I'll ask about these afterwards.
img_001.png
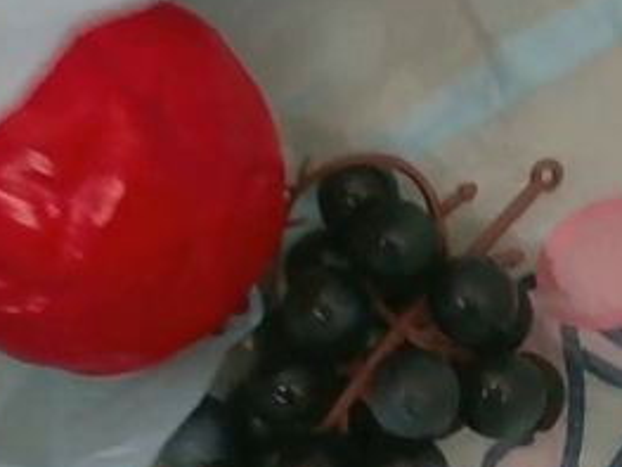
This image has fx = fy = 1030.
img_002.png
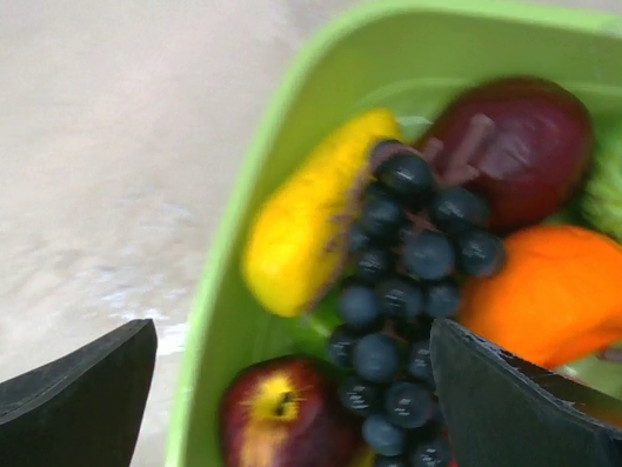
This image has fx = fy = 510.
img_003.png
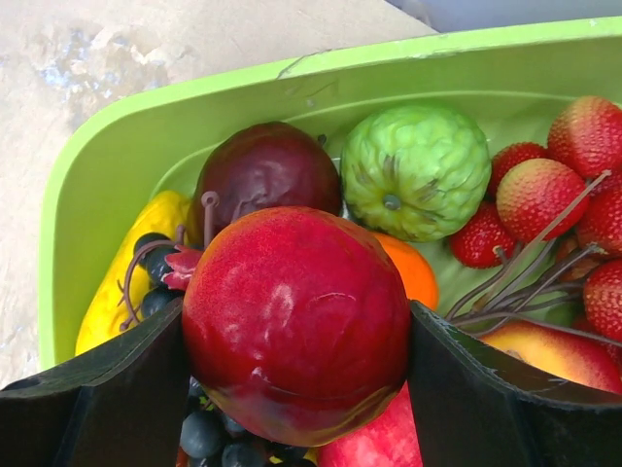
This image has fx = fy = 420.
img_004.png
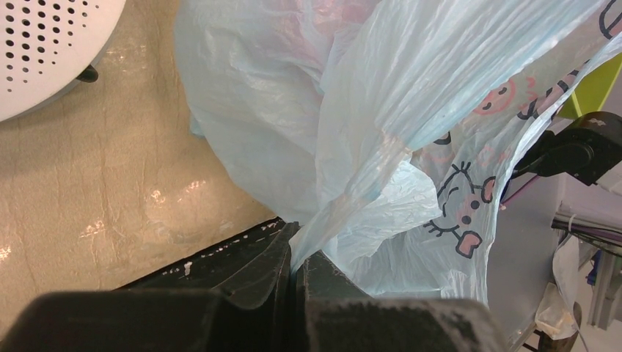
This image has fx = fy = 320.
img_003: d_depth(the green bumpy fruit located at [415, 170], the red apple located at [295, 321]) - 8 centimeters
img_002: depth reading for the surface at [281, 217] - 22 centimeters
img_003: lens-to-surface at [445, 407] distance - 10 centimeters
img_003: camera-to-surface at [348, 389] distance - 11 centimeters
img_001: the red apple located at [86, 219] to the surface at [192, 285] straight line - 2 centimeters
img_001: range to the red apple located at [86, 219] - 15 centimeters
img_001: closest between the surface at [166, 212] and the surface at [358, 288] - The surface at [166, 212]
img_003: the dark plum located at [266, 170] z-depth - 20 centimeters
